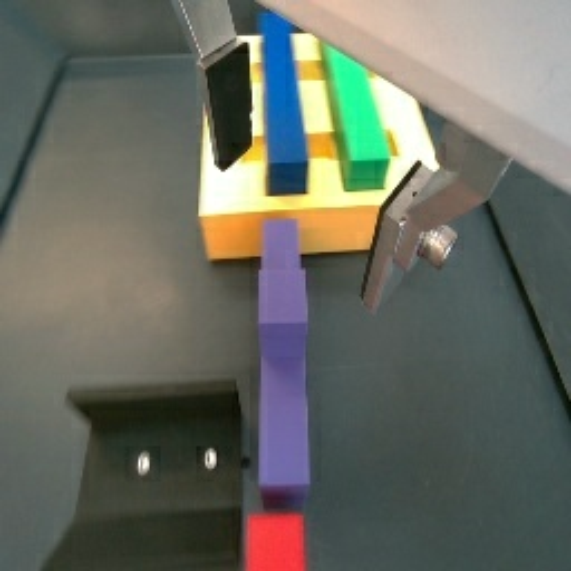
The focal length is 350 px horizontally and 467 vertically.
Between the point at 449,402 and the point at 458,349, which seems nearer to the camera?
the point at 449,402

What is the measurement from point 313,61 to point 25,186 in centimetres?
35.3

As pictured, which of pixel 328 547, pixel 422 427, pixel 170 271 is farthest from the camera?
pixel 170 271

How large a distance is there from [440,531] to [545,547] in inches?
2.91

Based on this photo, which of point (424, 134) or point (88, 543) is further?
point (424, 134)

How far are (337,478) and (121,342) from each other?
0.207 metres

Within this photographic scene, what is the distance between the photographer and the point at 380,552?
0.810 ft

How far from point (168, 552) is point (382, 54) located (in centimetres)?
23.4

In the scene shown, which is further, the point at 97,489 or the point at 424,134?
the point at 424,134

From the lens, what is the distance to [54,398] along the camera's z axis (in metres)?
0.291

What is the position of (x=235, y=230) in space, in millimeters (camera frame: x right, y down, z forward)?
(-41, -38, 326)

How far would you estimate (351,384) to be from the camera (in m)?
0.300

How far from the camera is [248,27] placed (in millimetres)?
501

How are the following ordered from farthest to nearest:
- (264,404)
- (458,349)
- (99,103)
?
(99,103)
(458,349)
(264,404)

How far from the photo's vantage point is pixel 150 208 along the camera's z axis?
0.383 metres

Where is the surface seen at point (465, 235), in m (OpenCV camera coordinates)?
(0.200, -0.040, 0.372)

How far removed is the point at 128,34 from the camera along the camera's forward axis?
19.41 inches

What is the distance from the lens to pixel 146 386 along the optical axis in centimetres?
24.6

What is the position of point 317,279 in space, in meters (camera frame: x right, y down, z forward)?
(0.038, -0.004, 0.346)

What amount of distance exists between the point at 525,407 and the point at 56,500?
14.95 inches

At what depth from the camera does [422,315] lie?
33.0 centimetres

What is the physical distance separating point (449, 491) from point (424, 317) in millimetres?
116

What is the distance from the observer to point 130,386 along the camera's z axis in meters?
0.245
